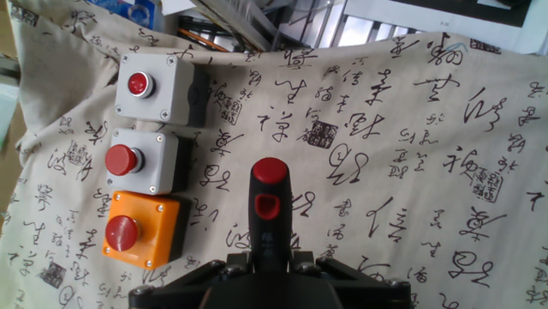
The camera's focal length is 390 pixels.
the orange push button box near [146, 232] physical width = 9.3 centimetres.
